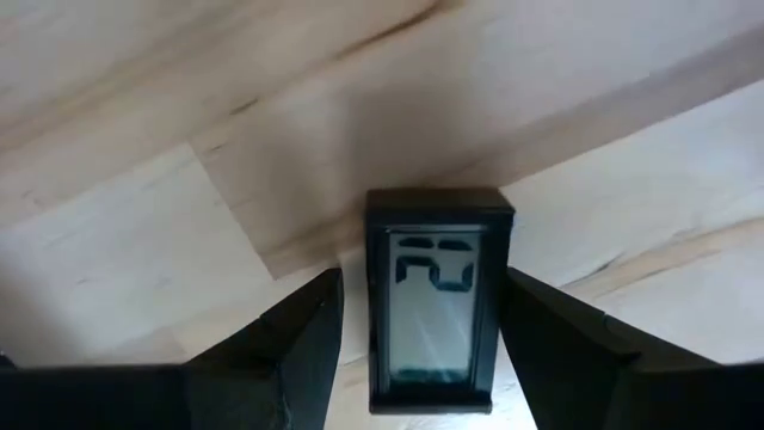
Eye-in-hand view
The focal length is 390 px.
finger-to-grey display seen at (438, 298) gap	1.0 cm
